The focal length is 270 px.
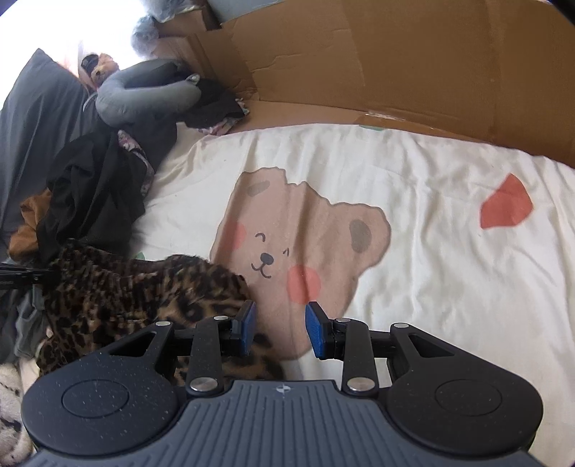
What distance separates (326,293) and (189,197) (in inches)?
10.35

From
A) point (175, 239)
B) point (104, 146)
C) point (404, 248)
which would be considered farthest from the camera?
point (104, 146)

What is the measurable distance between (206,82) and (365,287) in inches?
24.93

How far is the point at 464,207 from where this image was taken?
0.691ft

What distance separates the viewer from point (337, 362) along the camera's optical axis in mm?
181

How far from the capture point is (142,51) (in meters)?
0.53

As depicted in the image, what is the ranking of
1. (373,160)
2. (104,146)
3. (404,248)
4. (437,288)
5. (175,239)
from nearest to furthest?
(437,288)
(404,248)
(373,160)
(175,239)
(104,146)

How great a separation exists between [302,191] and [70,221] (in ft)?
1.23

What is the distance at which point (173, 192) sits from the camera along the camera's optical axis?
0.41 meters

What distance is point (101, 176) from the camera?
368 millimetres

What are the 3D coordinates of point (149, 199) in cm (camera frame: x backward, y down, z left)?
(-43.2, -7.9, 24.6)

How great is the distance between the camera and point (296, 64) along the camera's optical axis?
0.41 metres

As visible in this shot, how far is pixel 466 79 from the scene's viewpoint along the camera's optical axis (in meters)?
0.23

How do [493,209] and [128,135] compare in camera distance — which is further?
[128,135]

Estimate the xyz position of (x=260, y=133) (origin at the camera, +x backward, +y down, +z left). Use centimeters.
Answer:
(-40.1, -17.5, 4.1)

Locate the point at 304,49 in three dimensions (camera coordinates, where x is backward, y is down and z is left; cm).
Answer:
(-36.6, -33.1, -3.1)

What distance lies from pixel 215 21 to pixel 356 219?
574 mm

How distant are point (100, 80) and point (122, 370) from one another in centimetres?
79.6

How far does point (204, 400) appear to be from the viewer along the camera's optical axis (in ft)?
0.16

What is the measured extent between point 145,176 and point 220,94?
0.30 metres

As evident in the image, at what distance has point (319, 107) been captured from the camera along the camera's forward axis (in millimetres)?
453

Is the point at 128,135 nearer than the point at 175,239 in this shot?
No

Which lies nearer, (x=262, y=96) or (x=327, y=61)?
(x=327, y=61)
